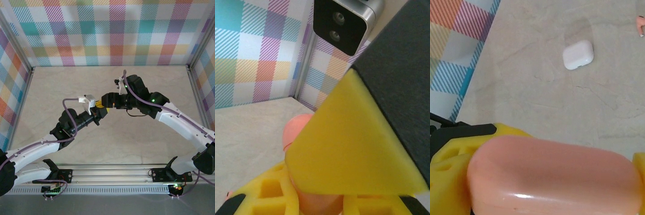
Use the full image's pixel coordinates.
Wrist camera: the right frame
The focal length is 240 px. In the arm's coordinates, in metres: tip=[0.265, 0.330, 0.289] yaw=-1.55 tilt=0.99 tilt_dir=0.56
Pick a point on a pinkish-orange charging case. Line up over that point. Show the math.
Pinkish-orange charging case: pixel (552, 176)
Where the gripper would land: (553, 166)
Offset right in the picture: about 0.015 m
Offset up in the picture: about -0.002 m
Picture right, in the arm's axes = (cos(yaw), sin(yaw)) = (cos(-1.55), sin(-1.55)) = (0.021, -1.000)
Picture up, in the arm's axes = (-sin(yaw), cos(yaw)) = (1.000, 0.021)
Move = offset right * picture right + offset up * picture up = 0.015 * (0.021, -1.000) + (-0.002) * (1.000, 0.021) = (-0.002, -0.015) m
Goal = tip + move = (0.265, 0.330) + (-0.002, -0.015) = (0.263, 0.315) m
Distance to move = sqrt((-0.002)^2 + (-0.015)^2) = 0.015 m
Already lined up (within 0.02 m)? 0.015 < 0.02, so yes
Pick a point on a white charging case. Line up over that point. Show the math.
White charging case: pixel (577, 54)
Where the gripper would land: (553, 166)
Offset right in the picture: about -0.138 m (measured parallel to the ground, though from here the point appears right of the landing spot)
Offset up in the picture: about 0.177 m
Picture right, in the arm's axes = (cos(yaw), sin(yaw)) = (cos(-1.55), sin(-1.55)) = (0.021, -1.000)
Picture up, in the arm's axes = (-sin(yaw), cos(yaw)) = (1.000, 0.021)
Move = offset right * picture right + offset up * picture up = -0.138 * (0.021, -1.000) + 0.177 * (1.000, 0.021) = (0.174, 0.142) m
Goal = tip + move = (0.265, 0.330) + (0.174, 0.142) = (0.439, 0.472) m
Distance to move = sqrt(0.174^2 + 0.142^2) = 0.225 m
Already lined up (within 0.02 m)? 0.225 >= 0.02, so no
